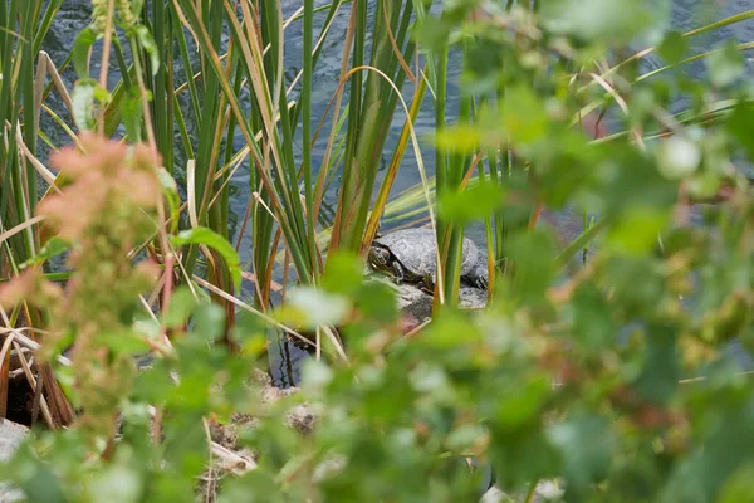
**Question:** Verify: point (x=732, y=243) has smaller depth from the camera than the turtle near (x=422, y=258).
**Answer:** Yes.

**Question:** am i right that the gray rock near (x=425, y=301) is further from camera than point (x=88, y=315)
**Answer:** Yes.

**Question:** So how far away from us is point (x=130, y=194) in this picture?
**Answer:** Approximately 93.5 centimetres.

